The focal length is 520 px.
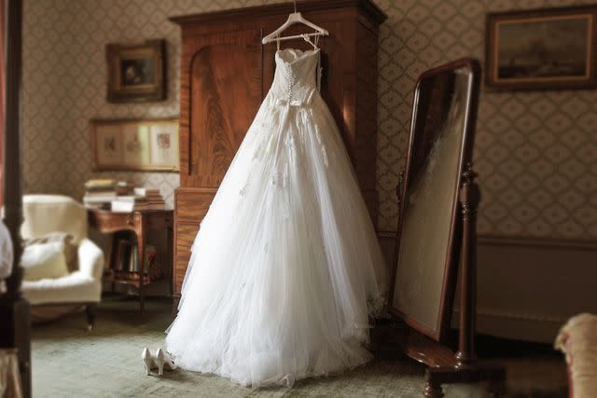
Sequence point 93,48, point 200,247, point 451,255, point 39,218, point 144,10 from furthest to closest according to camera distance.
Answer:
point 144,10
point 200,247
point 451,255
point 93,48
point 39,218

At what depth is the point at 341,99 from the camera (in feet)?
8.89

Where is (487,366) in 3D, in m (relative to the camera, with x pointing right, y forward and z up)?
(0.74, 2.03, -0.65)

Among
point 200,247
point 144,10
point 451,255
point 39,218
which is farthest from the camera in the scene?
point 144,10

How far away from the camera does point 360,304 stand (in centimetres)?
243

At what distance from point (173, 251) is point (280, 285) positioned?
929 mm

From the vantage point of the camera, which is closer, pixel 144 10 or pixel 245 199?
pixel 245 199

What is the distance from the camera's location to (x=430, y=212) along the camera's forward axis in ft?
7.97

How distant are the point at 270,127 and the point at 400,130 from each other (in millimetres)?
872

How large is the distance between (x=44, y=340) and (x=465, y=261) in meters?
1.52

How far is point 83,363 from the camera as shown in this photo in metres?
2.02

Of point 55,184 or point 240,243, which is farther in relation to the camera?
point 240,243

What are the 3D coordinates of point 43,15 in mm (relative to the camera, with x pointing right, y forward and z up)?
(-750, 1528, 541)

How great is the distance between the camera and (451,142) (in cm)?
234

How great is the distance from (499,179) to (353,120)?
3.02 ft

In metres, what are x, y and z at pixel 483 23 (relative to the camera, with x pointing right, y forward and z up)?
(1.03, 2.90, 0.98)

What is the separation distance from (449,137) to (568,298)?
1136 mm

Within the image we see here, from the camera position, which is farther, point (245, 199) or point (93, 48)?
point (245, 199)

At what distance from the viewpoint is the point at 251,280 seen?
239cm

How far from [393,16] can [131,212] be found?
2.20 m

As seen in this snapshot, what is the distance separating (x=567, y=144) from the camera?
278 cm

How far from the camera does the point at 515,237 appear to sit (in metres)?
2.88

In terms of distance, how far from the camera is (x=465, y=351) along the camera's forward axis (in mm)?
2068
